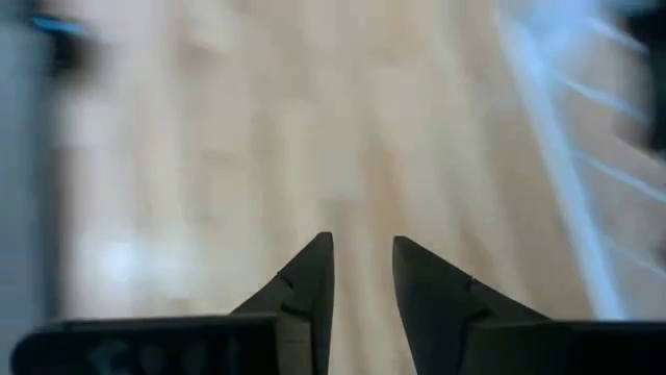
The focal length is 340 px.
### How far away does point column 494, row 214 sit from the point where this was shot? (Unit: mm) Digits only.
325

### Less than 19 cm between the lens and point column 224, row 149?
no

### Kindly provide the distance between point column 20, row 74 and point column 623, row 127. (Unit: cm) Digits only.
79.0

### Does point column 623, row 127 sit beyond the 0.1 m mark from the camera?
yes

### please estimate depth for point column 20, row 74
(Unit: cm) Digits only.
51.8

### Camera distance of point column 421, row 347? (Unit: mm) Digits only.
82

